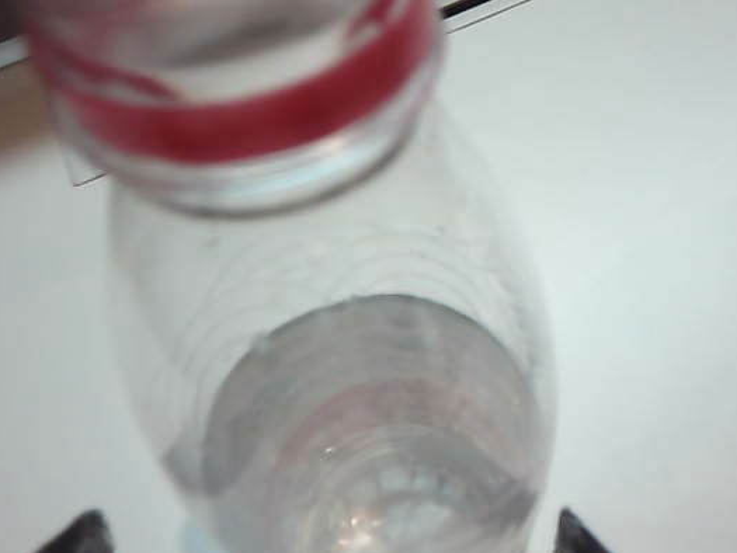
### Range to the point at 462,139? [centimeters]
Roughly 34.8 centimeters from the viewpoint.

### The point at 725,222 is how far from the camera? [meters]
I'd estimate 0.291 meters.

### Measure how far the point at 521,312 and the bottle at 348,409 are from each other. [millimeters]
roughly 87 millimeters

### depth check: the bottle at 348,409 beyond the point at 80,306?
no

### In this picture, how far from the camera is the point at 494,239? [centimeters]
It's roughly 30.3 centimeters from the lens.

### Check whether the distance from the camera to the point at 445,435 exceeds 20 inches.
no

